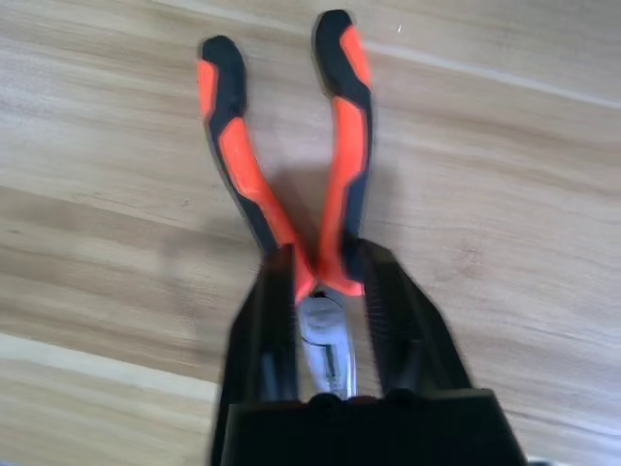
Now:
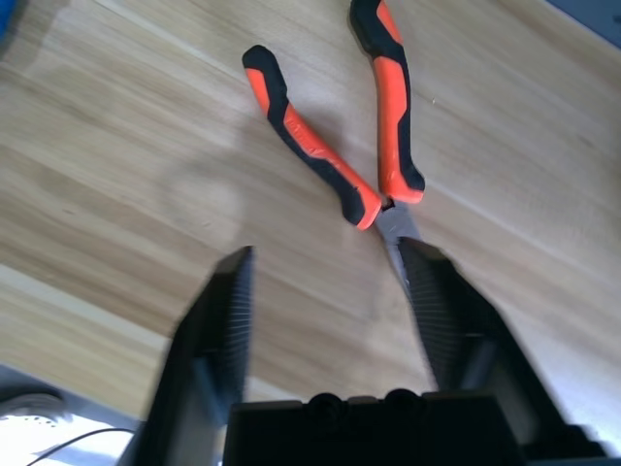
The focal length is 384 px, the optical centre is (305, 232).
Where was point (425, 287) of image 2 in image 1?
on the gripper
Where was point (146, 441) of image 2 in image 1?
on the gripper
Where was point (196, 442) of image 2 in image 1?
on the gripper
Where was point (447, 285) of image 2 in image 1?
on the gripper
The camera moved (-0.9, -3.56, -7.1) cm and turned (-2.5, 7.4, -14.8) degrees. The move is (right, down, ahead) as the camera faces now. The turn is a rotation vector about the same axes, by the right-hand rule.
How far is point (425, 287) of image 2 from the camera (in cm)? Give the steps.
In image 1: it moves with the camera, so can't triangulate
Depth ≈ 11.2 cm
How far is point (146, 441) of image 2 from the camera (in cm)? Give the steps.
In image 1: it moves with the camera, so can't triangulate
Depth ≈ 6.5 cm
